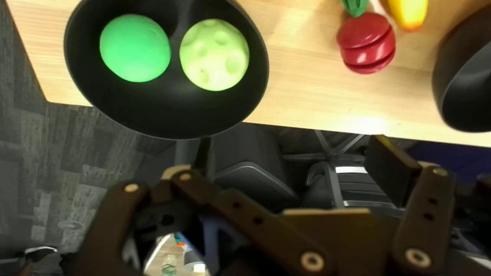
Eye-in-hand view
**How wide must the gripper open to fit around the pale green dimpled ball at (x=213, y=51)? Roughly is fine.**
6 cm or so.

